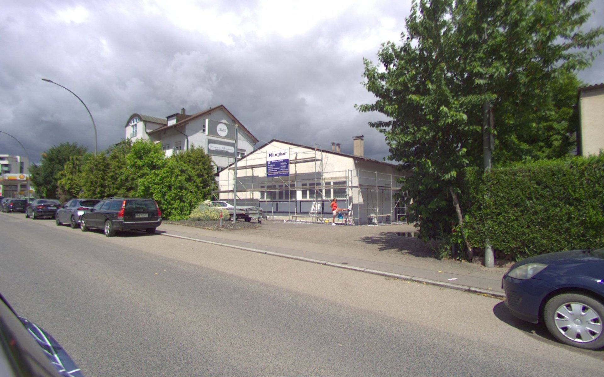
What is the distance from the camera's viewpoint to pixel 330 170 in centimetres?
2251

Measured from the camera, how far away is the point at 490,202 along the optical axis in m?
6.75

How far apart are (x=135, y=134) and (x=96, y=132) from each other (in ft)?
59.7

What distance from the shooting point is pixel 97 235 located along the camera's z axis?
12.7 m

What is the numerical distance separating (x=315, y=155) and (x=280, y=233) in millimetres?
11107

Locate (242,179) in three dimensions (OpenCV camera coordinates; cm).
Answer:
(-502, -73, 2880)

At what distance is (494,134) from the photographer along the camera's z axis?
6857 mm

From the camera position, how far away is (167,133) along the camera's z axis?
41.1 meters

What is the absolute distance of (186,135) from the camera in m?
38.5

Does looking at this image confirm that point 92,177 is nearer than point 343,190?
No

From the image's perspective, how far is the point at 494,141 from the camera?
6.81 metres

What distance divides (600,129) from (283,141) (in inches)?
731

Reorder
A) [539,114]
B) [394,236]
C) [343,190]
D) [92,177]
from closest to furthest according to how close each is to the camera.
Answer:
[539,114] < [394,236] < [343,190] < [92,177]

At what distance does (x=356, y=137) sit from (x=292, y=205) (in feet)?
29.0

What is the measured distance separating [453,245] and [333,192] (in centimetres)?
1433

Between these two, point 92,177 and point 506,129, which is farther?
point 92,177

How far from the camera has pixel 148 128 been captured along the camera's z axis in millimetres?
41503

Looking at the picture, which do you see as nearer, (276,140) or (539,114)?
(539,114)

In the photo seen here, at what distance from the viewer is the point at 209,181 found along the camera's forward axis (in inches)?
1251

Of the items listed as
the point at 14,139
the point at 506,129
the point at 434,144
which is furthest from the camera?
the point at 14,139

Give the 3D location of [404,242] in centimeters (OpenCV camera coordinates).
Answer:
(344, 172, 1012)

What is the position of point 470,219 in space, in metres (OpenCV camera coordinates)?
(3.91, 0.69, 7.09)

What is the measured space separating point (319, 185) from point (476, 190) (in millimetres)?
16253
